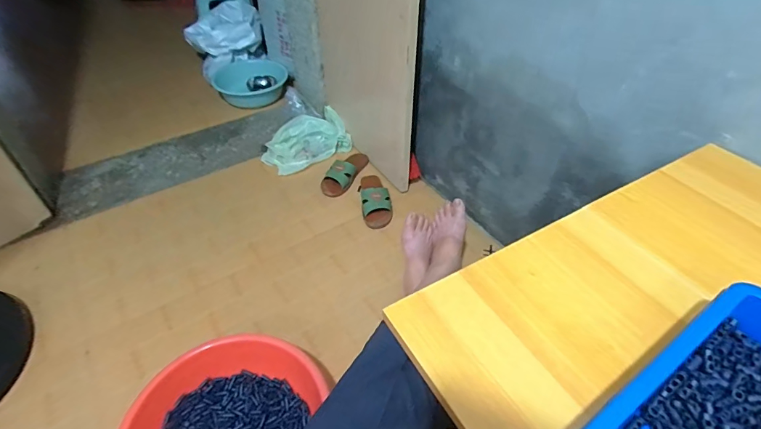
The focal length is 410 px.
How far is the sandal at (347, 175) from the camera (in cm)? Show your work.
Endpoints: (358, 153), (325, 195)
Physical size ~ 17.5 cm
Apparent size = sqrt((358 - 325)**2 + (195 - 153)**2) = 53 px
Distance = focal length * physical size / apparent size = 410 * 17.5 / 53 = 135.4 cm
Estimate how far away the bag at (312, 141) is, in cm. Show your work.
Endpoints: (260, 159), (344, 126)
Physical size ~ 31.5 cm
Apparent size = sqrt((344 - 260)**2 + (159 - 126)**2) = 90 px
Distance = focal length * physical size / apparent size = 410 * 31.5 / 90 = 143.5 cm
